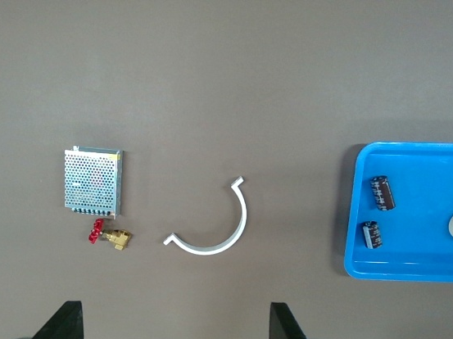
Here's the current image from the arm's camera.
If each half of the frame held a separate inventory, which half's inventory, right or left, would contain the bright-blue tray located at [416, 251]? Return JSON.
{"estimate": "right"}
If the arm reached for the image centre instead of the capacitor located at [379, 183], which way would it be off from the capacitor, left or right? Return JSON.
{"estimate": "left"}
